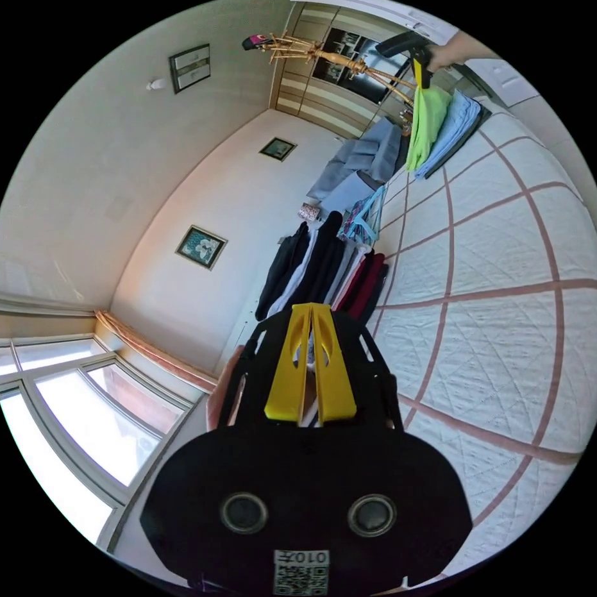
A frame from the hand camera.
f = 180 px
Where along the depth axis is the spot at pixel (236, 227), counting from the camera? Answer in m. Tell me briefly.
2.74 m, roughly.
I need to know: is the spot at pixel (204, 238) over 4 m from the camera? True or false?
false
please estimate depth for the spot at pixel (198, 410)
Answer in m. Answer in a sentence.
It's 1.65 m away.
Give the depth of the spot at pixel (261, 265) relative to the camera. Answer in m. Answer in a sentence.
It's roughly 2.75 m from the lens.
